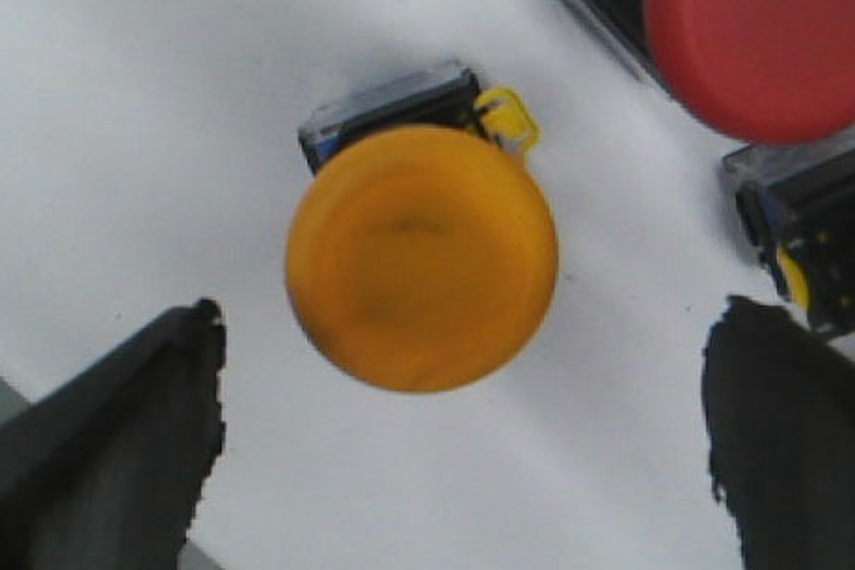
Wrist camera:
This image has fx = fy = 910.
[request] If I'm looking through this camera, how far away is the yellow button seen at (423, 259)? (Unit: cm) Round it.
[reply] I'd say 12 cm.
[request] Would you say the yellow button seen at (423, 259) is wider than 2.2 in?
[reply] no
